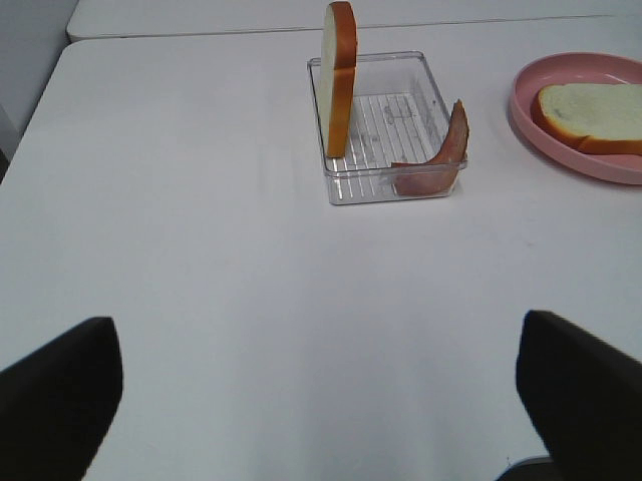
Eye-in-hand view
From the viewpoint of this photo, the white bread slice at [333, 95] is 469 millimetres away.
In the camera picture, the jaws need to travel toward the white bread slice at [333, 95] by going up.
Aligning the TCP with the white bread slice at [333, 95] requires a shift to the right.
